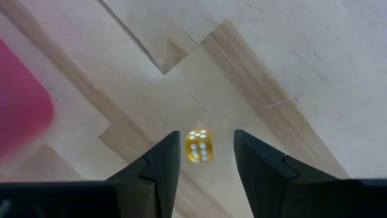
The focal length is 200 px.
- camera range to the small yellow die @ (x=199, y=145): 11 cm
